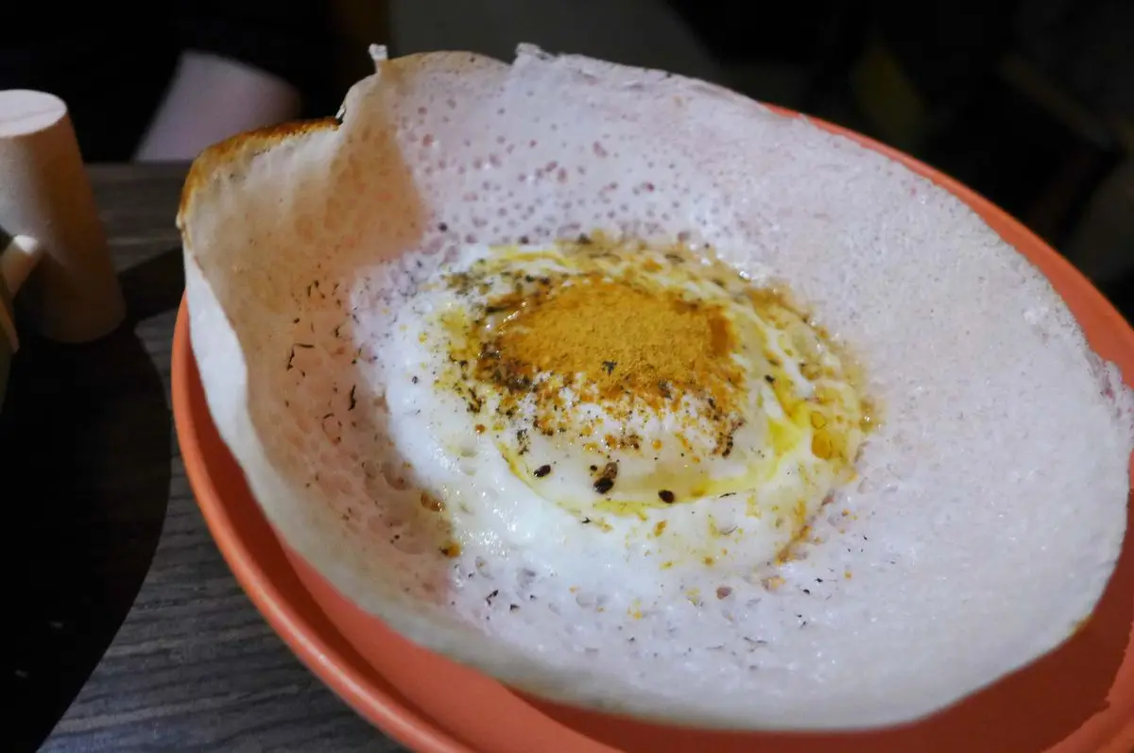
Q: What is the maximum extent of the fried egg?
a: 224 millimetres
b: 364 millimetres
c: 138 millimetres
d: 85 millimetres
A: d
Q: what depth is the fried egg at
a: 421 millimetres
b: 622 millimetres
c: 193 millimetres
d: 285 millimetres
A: c
